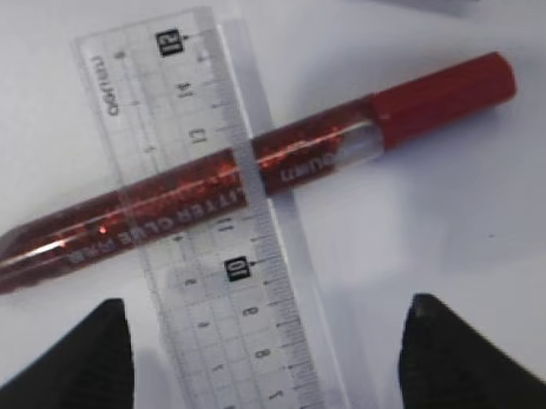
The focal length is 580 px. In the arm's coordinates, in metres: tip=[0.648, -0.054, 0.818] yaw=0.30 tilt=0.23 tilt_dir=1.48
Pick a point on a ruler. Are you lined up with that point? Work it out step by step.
Ruler: pixel (234, 271)
Spot straight below the gripper: (261, 294)
Error right in the picture ≈ -0.006 m
Error up in the picture ≈ 0.005 m
Picture right, in the arm's axes = (cos(yaw), sin(yaw)) = (cos(0.30), sin(0.30)) = (0.955, 0.296)
Picture up, in the arm's axes = (-sin(yaw), cos(yaw)) = (-0.296, 0.955)
Move = error right · picture right + error up · picture up = -0.006 · (0.955, 0.296) + 0.005 · (-0.296, 0.955) = (-0.007, 0.003) m
Goal = tip + move = (0.648, -0.054) + (-0.007, 0.003) = (0.641, -0.051) m
Distance to move = √((-0.007)² + 0.003²) = 0.008 m
Lined up (within 0.02 m)? 0.008 < 0.02, so yes
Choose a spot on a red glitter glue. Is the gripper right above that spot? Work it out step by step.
Red glitter glue: pixel (303, 150)
Spot straight below the gripper: (261, 294)
Error right in the picture ≈ 0.010 m
Error up in the picture ≈ 0.032 m
Picture right, in the arm's axes = (cos(yaw), sin(yaw)) = (cos(0.30), sin(0.30)) = (0.955, 0.296)
Picture up, in the arm's axes = (-sin(yaw), cos(yaw)) = (-0.296, 0.955)
Move = error right · picture right + error up · picture up = 0.010 · (0.955, 0.296) + 0.032 · (-0.296, 0.955) = (0.000, 0.034) m
Goal = tip + move = (0.648, -0.054) + (0.000, 0.034) = (0.648, -0.020) m
Distance to move = √(0.000² + 0.034²) = 0.034 m
Lined up (within 0.02 m)? 0.034 ≥ 0.02, so no
